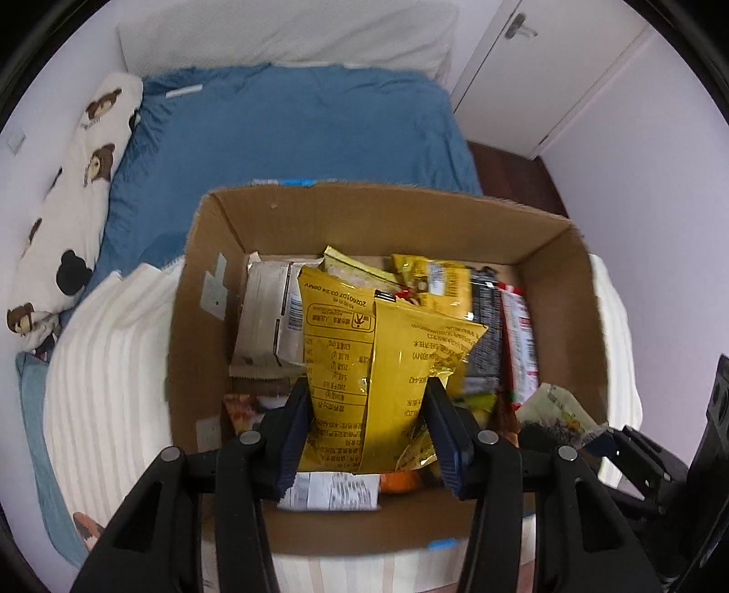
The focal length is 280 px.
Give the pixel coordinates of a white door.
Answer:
(538, 68)

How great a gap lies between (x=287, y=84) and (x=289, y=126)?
0.276 m

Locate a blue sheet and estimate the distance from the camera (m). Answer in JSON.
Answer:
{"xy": [296, 127], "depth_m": 0.727}

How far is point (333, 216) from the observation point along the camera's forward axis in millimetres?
213

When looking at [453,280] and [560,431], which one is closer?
[560,431]

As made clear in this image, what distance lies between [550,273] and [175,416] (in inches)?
13.75

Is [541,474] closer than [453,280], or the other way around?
[541,474]

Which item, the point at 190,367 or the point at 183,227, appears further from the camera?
the point at 183,227

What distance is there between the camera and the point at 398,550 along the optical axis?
0.411 feet

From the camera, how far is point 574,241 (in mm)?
208

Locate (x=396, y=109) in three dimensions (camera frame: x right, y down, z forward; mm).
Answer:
(106, -725, 811)

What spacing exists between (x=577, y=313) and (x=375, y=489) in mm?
239

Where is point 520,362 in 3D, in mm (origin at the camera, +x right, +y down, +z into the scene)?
(154, 51, 246)

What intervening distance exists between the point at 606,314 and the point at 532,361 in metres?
0.184

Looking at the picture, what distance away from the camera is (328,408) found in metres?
0.097

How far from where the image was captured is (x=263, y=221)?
20.9cm

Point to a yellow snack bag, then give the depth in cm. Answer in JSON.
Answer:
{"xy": [382, 365], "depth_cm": 9.5}

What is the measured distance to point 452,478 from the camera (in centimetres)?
6.9

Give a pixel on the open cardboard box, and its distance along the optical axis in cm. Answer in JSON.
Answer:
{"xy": [364, 214], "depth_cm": 21.1}

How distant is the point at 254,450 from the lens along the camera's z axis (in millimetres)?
69

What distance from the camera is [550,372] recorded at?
244 millimetres

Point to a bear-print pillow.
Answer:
[68,205]
